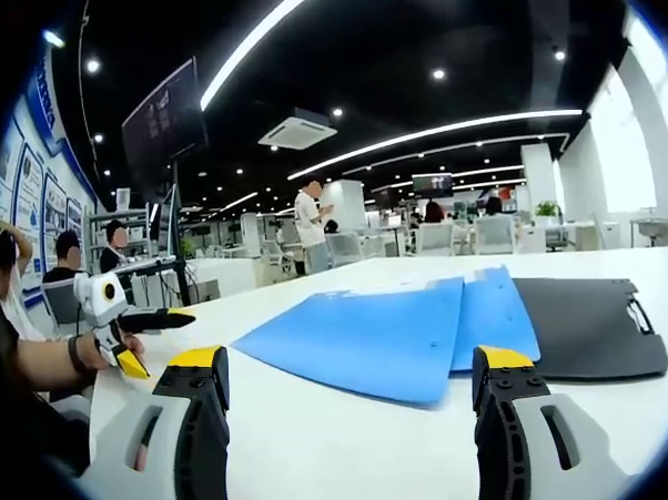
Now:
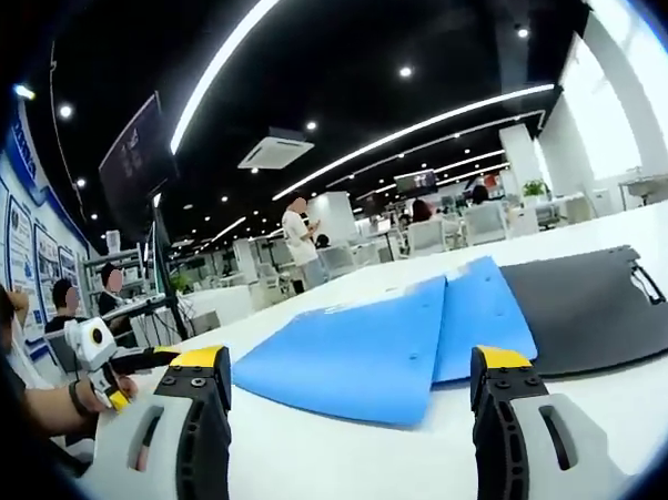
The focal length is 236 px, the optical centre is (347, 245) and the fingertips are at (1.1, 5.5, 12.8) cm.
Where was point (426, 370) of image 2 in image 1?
[444, 359]
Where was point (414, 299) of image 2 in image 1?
[433, 295]
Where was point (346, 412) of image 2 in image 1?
[361, 388]
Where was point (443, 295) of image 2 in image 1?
[461, 295]
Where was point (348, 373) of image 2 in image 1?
[367, 354]
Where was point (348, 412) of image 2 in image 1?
[364, 388]
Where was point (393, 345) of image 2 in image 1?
[412, 333]
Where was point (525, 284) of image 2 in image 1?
[534, 296]
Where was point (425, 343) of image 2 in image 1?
[443, 335]
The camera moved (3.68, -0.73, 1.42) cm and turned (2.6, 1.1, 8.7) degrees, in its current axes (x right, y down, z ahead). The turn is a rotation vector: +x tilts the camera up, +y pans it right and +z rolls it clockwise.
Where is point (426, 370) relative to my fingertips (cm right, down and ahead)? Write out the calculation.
In image 1: (444, 359)
Lens distortion: too large to triangulate
Depth by eye ≈ 18.1 cm
Right of the camera ≈ 7.1 cm
Down from the camera ≈ 11.2 cm
Offset = (right, down, depth) - fingertips = (7.1, 11.2, 18.1) - (1.1, 5.5, 12.8) = (6.0, 5.7, 5.3) cm
Between the fingers? no
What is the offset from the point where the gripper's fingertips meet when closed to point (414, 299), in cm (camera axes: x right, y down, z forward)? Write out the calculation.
In image 1: (433, 295)
Lens distortion: too large to triangulate
Depth by eye ≈ 30.8 cm
Right of the camera ≈ 9.2 cm
Down from the camera ≈ 7.4 cm
Offset = (right, down, depth) - fingertips = (9.2, 7.4, 30.8) - (1.1, 5.5, 12.8) = (8.1, 1.9, 18.0) cm
Between the fingers? no
